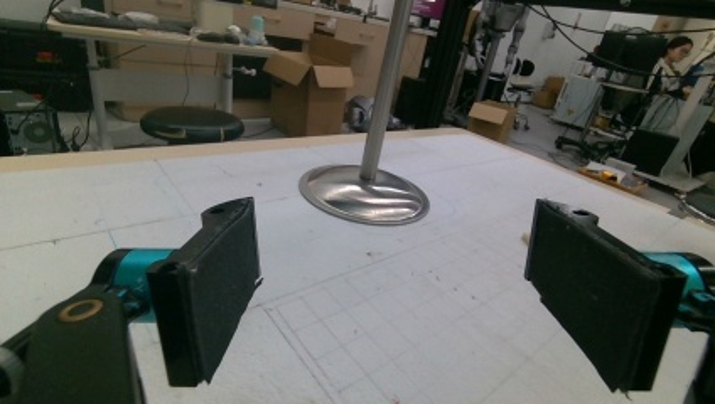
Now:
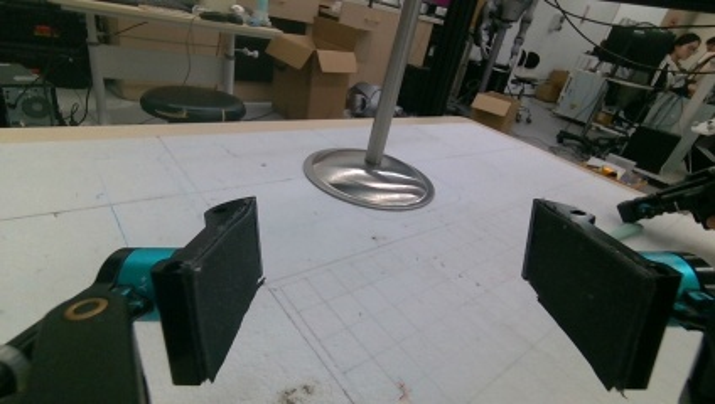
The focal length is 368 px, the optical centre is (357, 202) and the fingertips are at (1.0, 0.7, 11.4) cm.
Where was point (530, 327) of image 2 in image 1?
[526, 339]
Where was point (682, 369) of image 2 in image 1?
[683, 378]
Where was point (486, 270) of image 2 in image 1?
[481, 282]
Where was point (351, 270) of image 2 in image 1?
[346, 287]
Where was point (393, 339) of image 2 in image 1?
[388, 355]
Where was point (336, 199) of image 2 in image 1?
[331, 216]
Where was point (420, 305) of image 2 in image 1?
[415, 320]
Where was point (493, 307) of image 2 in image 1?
[488, 319]
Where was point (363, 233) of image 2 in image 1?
[358, 249]
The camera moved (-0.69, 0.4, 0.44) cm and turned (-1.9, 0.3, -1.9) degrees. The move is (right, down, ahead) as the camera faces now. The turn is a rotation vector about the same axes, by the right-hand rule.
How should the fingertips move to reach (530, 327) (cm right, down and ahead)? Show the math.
In image 1: (526, 339)
Lens distortion: small
Corrected for the turn = (526, 339) rotated by (1.9, -0.3, 1.9) degrees = (517, 330)
Shift in x = 517 - 530 = -13 px
Pixels from centre = 517 - 357 = 160 px
Depth = (focal length · move right - pixels from centre · move ahead) / shift = (368 · (-0.69) - 160 · 0.44) / (-13) = (-253.92 - 70.4) / (-13) = -324.32 / (-13) = 24.9 cm
Right of the camera ≈ 11.8 cm
Down from the camera ≈ 8.6 cm
Offset = (right, down, depth) - fingertips = (11.8, 8.6, 24.9) - (1.0, 0.7, 11.4) = (10.8, 7.9, 13.5) cm
Between the fingers? no
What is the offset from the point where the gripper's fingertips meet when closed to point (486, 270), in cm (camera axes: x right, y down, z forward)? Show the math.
In image 1: (481, 282)
Lens distortion: small
Corrected for the turn = (481, 282) rotated by (1.9, -0.3, 1.9) degrees = (476, 273)
Shift in x = 476 - 486 = -10 px
Pixels from centre = 476 - 357 = 119 px
Depth = (focal length · move right - pixels from centre · move ahead) / shift = (368 · (-0.69) - 119 · 0.44) / (-10) = (-253.92 - 52.36) / (-10) = -306.28 / (-10) = 30.6 cm
Right of the camera = (x - centre x) · depth / focal length = (486 - 357) · 30.6 / 368 = 10.7 cm
Down from the camera = (y - centre y) · depth / focal length = (270 - 202) · 30.6 / 368 = 5.7 cm
Offset = (right, down, depth) - fingertips = (10.7, 5.7, 30.6) - (1.0, 0.7, 11.4) = (9.7, 5.0, 19.2) cm
Between the fingers? no
